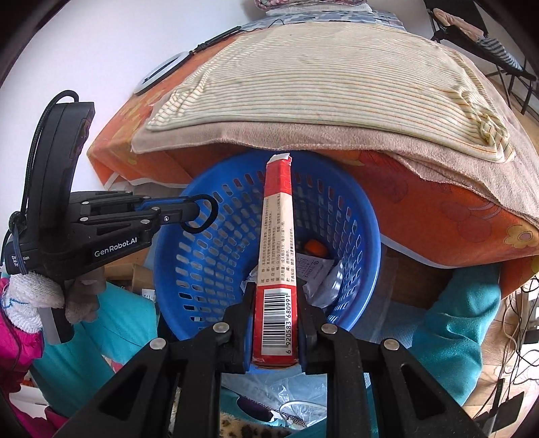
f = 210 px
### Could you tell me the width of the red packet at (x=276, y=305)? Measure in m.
roughly 0.019 meters

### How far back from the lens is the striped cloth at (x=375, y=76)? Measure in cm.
roughly 17.2 centimeters

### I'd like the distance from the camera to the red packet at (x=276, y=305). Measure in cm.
roughly 9.0 centimeters

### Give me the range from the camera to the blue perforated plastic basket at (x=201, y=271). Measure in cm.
roughly 30.0 centimeters

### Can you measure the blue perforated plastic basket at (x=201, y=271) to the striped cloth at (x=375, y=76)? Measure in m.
roughly 0.362 meters

